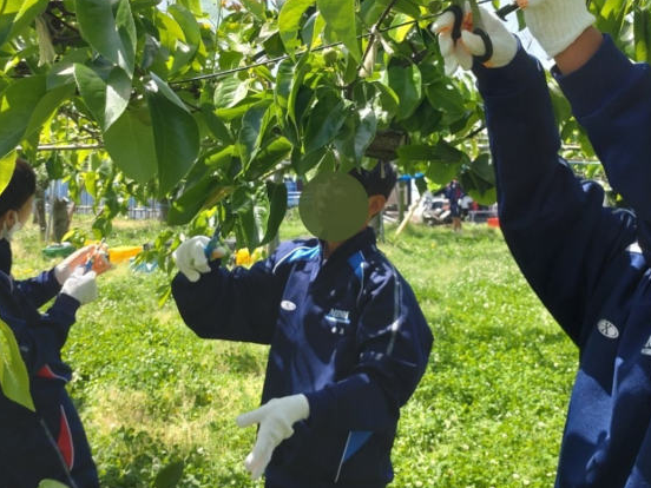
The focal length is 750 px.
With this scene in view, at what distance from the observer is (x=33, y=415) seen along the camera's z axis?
2.21 metres

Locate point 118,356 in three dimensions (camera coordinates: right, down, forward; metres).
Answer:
(-1.27, 0.69, 4.67)

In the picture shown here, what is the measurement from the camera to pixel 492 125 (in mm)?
1060

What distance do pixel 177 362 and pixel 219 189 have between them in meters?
3.43

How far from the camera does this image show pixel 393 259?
9.65 metres

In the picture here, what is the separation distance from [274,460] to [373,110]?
107 centimetres

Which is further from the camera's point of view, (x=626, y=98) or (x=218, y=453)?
(x=218, y=453)

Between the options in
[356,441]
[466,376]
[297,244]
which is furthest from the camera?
[466,376]

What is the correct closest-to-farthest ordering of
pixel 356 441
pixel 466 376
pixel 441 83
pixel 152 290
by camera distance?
1. pixel 441 83
2. pixel 356 441
3. pixel 466 376
4. pixel 152 290

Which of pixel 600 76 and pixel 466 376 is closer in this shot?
pixel 600 76

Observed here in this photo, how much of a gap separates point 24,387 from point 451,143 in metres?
1.04

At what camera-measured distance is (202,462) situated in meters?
3.17

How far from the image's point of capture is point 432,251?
10745mm

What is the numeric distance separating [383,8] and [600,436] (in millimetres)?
685

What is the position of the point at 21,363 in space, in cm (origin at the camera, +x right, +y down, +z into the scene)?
(-33, 13, 84)

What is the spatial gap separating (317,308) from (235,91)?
0.78 metres

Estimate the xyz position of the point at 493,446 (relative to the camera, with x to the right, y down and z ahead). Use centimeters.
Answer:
(74, 89, 328)

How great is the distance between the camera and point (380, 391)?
163cm

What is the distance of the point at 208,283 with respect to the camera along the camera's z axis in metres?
1.96

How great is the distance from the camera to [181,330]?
5351mm

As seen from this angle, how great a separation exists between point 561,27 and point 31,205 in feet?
6.60

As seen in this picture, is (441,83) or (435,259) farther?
(435,259)

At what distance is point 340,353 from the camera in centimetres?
174
